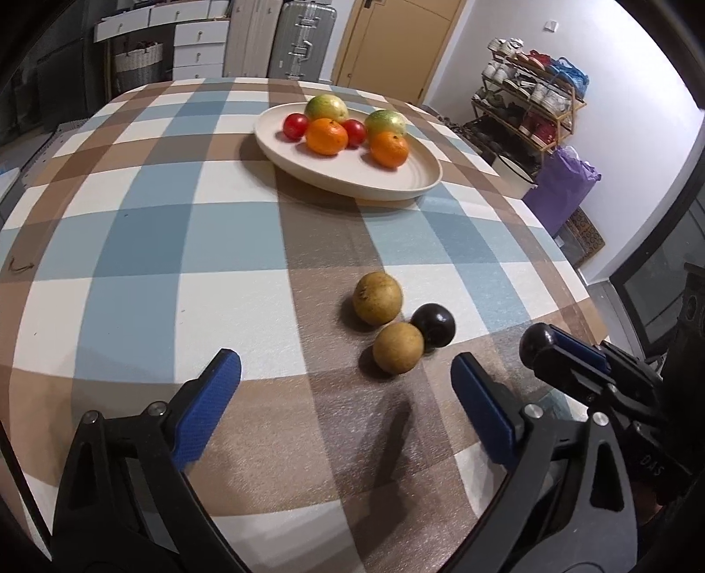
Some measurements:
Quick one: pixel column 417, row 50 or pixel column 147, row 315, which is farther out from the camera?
pixel column 417, row 50
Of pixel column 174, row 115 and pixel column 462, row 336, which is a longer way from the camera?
pixel column 174, row 115
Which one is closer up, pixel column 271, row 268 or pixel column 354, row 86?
pixel column 271, row 268
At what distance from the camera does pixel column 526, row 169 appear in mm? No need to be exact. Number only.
1296
